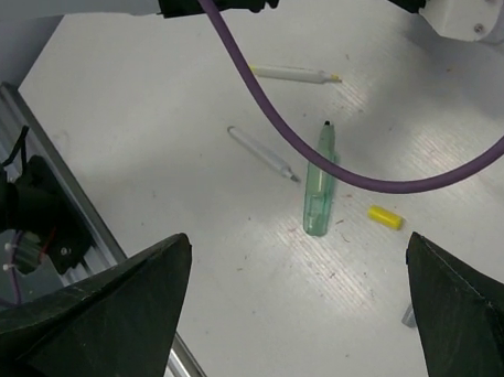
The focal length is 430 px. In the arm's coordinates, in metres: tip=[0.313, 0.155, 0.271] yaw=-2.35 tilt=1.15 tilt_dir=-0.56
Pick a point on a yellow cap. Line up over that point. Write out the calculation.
Yellow cap: pixel (381, 215)
Spot straight below the gripper: (440, 273)
Offset right in the image ≈ -0.049 m
Offset up in the image ≈ 0.053 m
Image right, in the arm's axes = (cos(yaw), sin(yaw)) = (cos(-2.35), sin(-2.35)) = (-0.703, -0.711)
Image up, in the arm's axes = (-sin(yaw), cos(yaw)) = (0.711, -0.703)
Move = offset right * image right + offset up * image up = -0.049 * (-0.703, -0.711) + 0.053 * (0.711, -0.703) = (0.072, -0.002) m
New position = tip + move = (0.313, 0.155) + (0.072, -0.002) = (0.385, 0.153) m
Length of the move = sqrt(0.072^2 + (-0.002)^2) = 0.072 m
Lined up before the move (within 0.02 m)? 0.072 >= 0.02, so no
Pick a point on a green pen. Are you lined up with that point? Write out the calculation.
Green pen: pixel (319, 182)
Spot straight below the gripper: (440, 273)
Offset right in the image ≈ -0.109 m
Offset up in the image ≈ 0.089 m
Image right, in the arm's axes = (cos(yaw), sin(yaw)) = (cos(-2.35), sin(-2.35)) = (-0.703, -0.711)
Image up, in the arm's axes = (-sin(yaw), cos(yaw)) = (0.711, -0.703)
Move = offset right * image right + offset up * image up = -0.109 * (-0.703, -0.711) + 0.089 * (0.711, -0.703) = (0.140, 0.015) m
New position = tip + move = (0.313, 0.155) + (0.140, 0.015) = (0.453, 0.170) m
Length of the move = sqrt(0.140^2 + 0.015^2) = 0.141 m
Lined up (within 0.02 m)? 0.141 >= 0.02, so no
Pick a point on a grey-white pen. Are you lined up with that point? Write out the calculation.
Grey-white pen: pixel (248, 141)
Spot straight below the gripper: (440, 273)
Offset right in the image ≈ -0.198 m
Offset up in the image ≈ 0.148 m
Image right, in the arm's axes = (cos(yaw), sin(yaw)) = (cos(-2.35), sin(-2.35)) = (-0.703, -0.711)
Image up, in the arm's axes = (-sin(yaw), cos(yaw)) = (0.711, -0.703)
Move = offset right * image right + offset up * image up = -0.198 * (-0.703, -0.711) + 0.148 * (0.711, -0.703) = (0.244, 0.037) m
New position = tip + move = (0.313, 0.155) + (0.244, 0.037) = (0.557, 0.192) m
Length of the move = sqrt(0.244^2 + 0.037^2) = 0.247 m
Lined up (within 0.02 m)? 0.247 >= 0.02, so no
